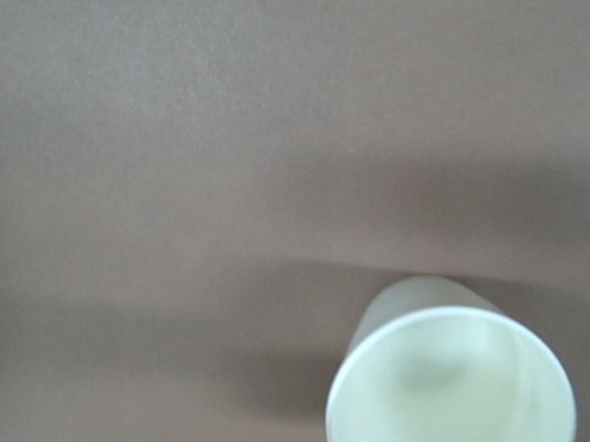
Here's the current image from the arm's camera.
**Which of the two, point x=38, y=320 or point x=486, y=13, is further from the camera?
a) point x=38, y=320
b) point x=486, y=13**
a

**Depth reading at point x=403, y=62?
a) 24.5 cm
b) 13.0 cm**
a

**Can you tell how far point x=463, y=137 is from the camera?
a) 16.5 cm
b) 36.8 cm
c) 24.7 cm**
c

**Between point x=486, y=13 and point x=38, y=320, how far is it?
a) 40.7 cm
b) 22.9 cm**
b

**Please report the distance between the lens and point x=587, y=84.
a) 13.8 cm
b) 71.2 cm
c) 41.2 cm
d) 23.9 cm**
d

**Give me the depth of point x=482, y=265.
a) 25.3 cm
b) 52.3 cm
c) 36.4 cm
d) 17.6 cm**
a

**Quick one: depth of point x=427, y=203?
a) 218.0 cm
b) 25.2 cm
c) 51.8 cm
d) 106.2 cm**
b

